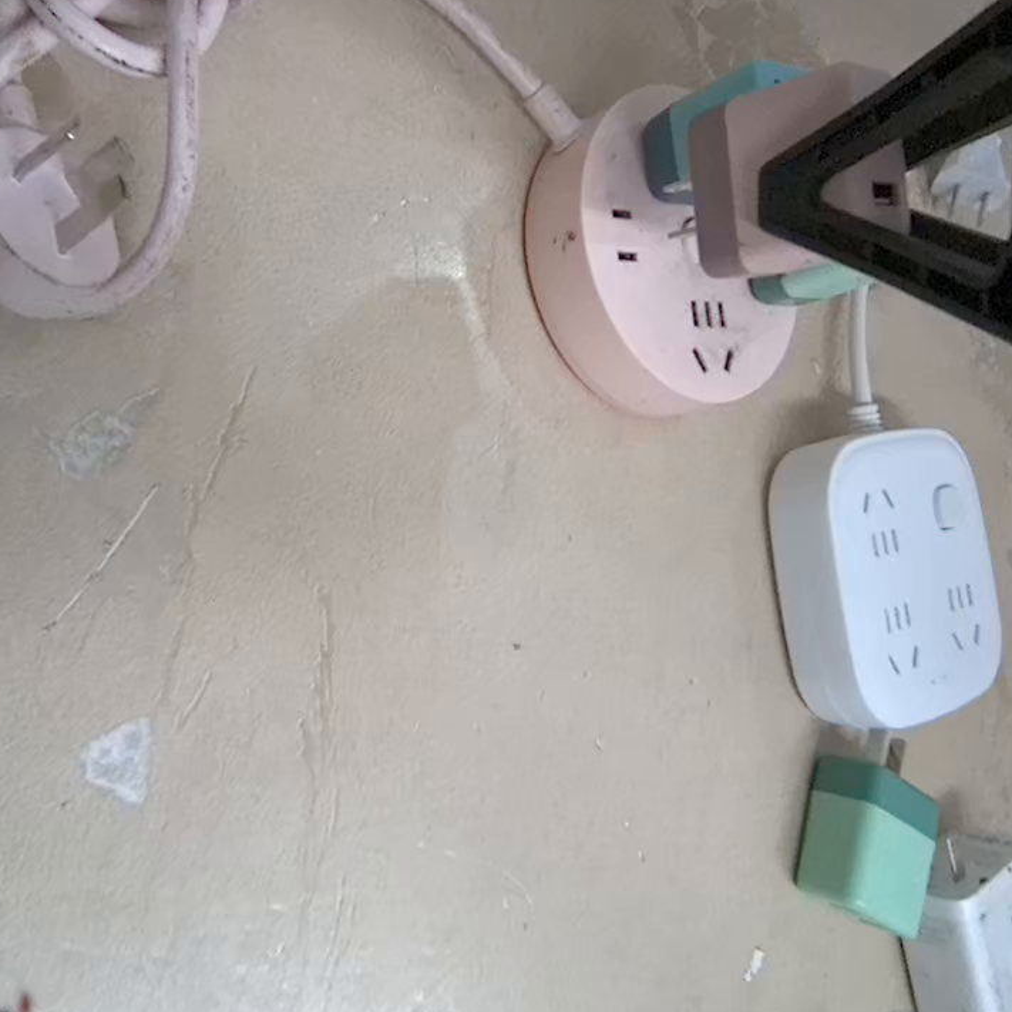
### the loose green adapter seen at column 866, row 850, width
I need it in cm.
5

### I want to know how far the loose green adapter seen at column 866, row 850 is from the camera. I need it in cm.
32

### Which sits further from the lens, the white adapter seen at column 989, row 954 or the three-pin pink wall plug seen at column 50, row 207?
white adapter

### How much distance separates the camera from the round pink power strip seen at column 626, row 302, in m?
0.29

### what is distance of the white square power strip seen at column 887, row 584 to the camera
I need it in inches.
13

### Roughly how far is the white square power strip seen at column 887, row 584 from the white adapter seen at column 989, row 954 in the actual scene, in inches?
5

